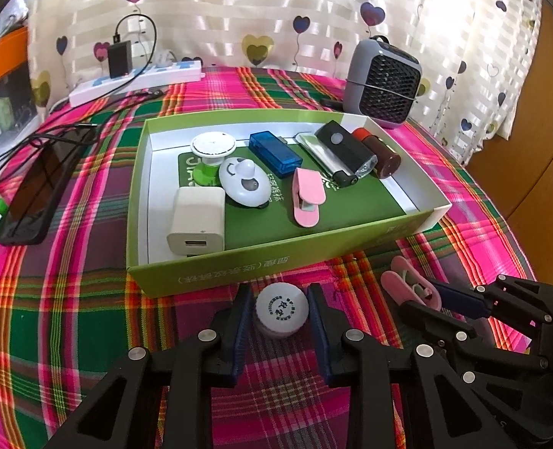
<question>Now find how far the surface at (276, 193) is from the surface at (358, 83).</question>
<answer>21.7 cm</answer>
<question>Where along the depth axis is the surface at (259, 340), counting from the camera?</question>
<answer>11.2 cm</answer>
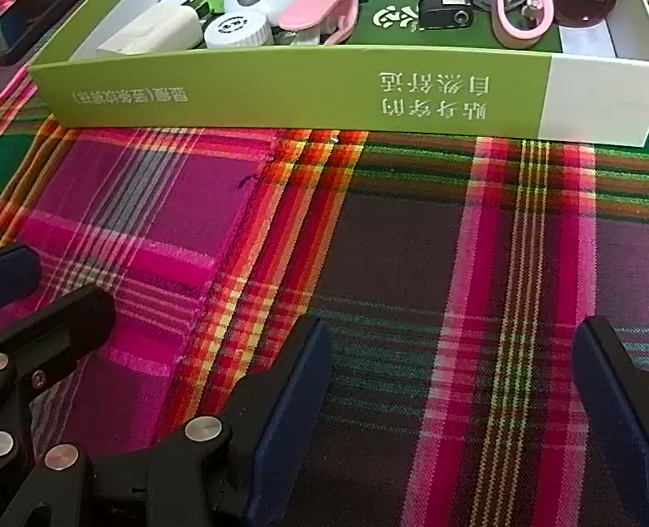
<question>Now find how far the surface at (88, 184) is from the surface at (117, 72).</question>
<answer>4.4 cm</answer>
<question>Where along the depth axis is the surface at (391, 173), counting from the camera?</question>
<answer>15.6 cm</answer>
